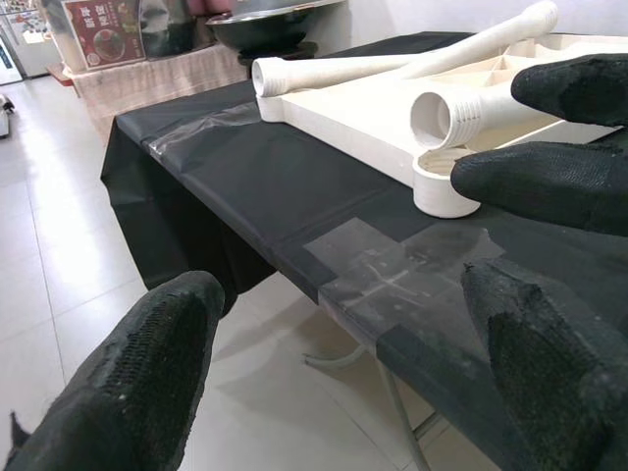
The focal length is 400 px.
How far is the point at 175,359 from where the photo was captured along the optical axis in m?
0.07

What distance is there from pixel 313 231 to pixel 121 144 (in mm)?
543

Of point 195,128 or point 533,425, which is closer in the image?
point 533,425

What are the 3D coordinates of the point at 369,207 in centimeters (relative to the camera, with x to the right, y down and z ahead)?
(3.9, -2.4, 31.7)

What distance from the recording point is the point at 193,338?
3.21 inches

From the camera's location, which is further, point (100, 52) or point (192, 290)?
point (100, 52)

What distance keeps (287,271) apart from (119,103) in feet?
4.03

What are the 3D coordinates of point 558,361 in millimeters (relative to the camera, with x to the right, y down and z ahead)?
(40, 21, 67)

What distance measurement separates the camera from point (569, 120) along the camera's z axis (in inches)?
6.99

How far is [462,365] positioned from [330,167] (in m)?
0.25

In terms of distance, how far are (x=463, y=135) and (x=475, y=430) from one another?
193 millimetres

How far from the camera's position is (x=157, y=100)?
1.31 metres

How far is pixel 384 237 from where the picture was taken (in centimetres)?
27.7

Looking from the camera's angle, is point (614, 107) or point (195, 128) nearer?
point (614, 107)

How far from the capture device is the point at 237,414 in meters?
0.91

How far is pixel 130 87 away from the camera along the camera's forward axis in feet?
4.10

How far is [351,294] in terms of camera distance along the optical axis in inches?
9.29

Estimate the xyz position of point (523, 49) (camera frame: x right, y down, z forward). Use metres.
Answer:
(0.302, -0.279, 0.591)

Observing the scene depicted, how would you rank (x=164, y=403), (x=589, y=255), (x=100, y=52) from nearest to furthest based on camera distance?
(x=164, y=403) < (x=589, y=255) < (x=100, y=52)

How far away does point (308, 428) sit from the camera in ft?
2.87

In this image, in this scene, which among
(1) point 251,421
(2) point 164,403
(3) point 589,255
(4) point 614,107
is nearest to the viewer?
(2) point 164,403

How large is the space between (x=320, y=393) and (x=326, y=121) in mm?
700

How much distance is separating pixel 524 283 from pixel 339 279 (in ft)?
0.57
